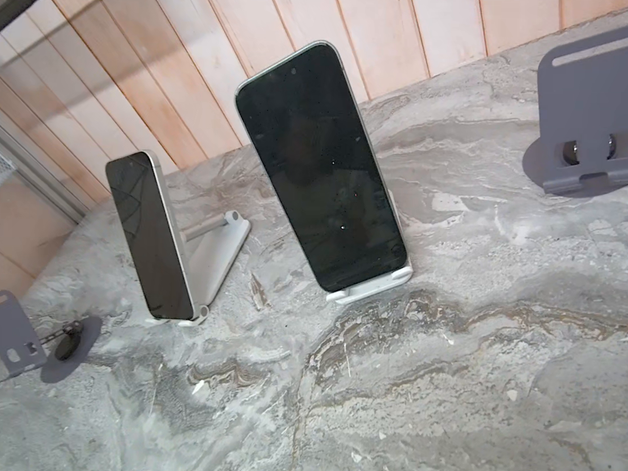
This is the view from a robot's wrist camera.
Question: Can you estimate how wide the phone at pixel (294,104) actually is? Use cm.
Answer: Approximately 6.9 cm.

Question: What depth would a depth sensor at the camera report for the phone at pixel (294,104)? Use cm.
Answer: It's 23.5 cm away.

